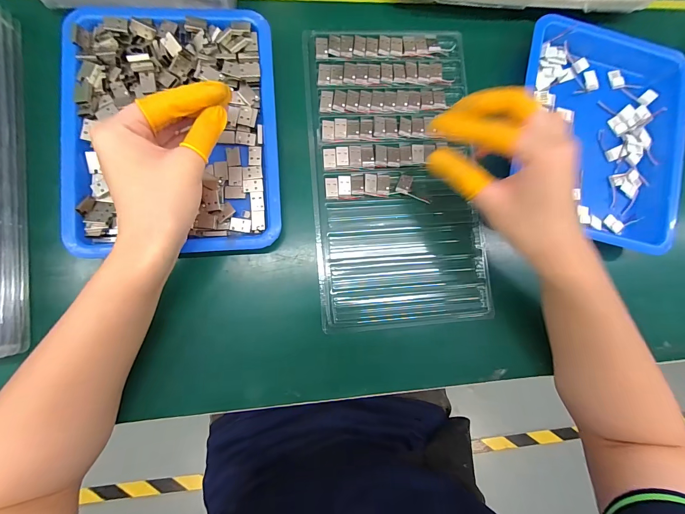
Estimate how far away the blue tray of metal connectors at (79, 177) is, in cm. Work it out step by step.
Opposite edges: (187, 9), (187, 254)
Physical size: about 21.2 cm
Size in pixels = 254 - 9 = 245 px
Focal length: about 310 px
Distance from the camera = focal length * physical size / size in pixels = 310 * 21.2 / 245 = 26.8 cm
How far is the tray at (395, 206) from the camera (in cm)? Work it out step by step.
Opposite edges: (383, 32), (408, 326)
Physical size: about 28.2 cm
Size in pixels = sqrt((408 - 383)^2 + (326 - 32)^2) = 295 px
Distance from the camera = focal length * physical size / size in pixels = 310 * 28.2 / 295 = 29.6 cm
